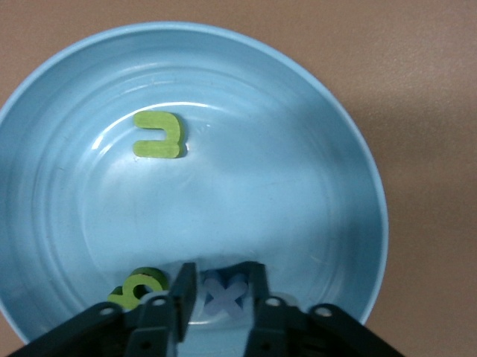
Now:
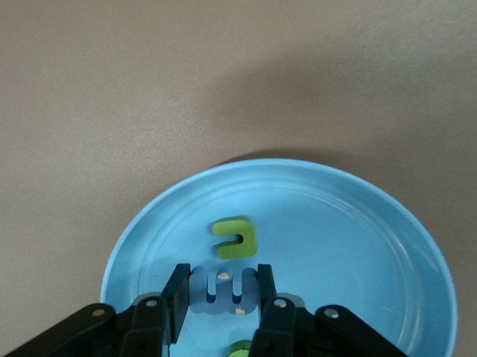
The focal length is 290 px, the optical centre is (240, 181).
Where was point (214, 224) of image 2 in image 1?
[137, 113]
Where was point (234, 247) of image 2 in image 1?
[154, 144]
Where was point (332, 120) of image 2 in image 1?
[296, 25]
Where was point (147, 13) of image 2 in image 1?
out of view
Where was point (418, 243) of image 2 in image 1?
[360, 174]
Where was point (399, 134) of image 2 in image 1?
[365, 58]
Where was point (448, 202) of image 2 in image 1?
[403, 150]
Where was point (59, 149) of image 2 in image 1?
out of view
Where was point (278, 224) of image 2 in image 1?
[212, 132]
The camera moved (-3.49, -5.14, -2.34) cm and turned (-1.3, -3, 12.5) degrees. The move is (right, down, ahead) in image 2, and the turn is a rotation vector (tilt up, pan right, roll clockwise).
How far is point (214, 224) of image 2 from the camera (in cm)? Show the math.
In image 1: (137, 113)
Lens distortion: small
Without the rotation = (137, 113) rotated by (1.3, 3, -12.5) degrees = (141, 129)
Disparity in y = 129 - 224 = -95 px
Pixels from centre = 129 - 181 = -52 px
Depth = (focal length * move down - pixels from centre * move ahead) / disparity = (290 * (-5.14) - (-52) * (-2.34)) / (-95) = (-1490.6 - 121.68) / (-95) = -1612.28 / (-95) = 17.0 cm
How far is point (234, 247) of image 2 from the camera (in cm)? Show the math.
In image 1: (154, 144)
Lens distortion: small
Without the rotation = (154, 144) rotated by (1.3, 3, -12.5) degrees = (163, 156)
Disparity in y = 156 - 247 = -91 px
Pixels from centre = 156 - 181 = -25 px
Depth = (focal length * move down - pixels from centre * move ahead) / disparity = (290 * (-5.14) - (-25) * (-2.34)) / (-91) = (-1490.6 - 58.5) / (-91) = -1549.1 / (-91) = 17.0 cm
